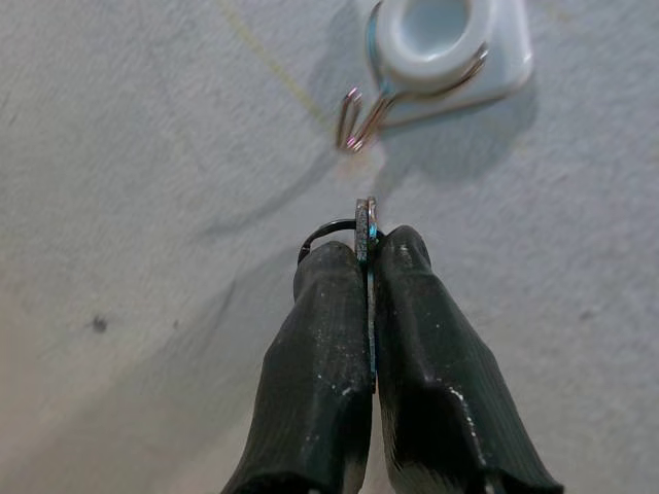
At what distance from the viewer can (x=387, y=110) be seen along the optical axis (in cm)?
11.1

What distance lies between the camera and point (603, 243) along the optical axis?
3.71 inches

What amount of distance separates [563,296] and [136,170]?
15.0 centimetres

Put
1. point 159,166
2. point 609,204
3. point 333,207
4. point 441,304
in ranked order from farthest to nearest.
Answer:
point 159,166 → point 333,207 → point 609,204 → point 441,304

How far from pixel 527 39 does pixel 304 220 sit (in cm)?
7.5

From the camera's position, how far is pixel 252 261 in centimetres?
13.6

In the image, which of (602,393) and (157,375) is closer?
(602,393)

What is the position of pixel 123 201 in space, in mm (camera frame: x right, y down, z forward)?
(-80, -15, 163)

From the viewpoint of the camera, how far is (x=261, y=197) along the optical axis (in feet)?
0.440

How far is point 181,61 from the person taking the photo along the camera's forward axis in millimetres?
150

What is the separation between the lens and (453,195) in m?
0.108

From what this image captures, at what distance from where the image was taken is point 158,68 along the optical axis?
155 mm

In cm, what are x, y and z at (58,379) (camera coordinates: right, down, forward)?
(-12.2, 6.4, 18.6)

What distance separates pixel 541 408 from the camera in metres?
0.100

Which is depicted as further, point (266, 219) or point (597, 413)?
point (266, 219)

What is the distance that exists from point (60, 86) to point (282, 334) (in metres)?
0.176

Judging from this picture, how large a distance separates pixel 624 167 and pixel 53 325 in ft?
0.722

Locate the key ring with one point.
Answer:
(366, 235)
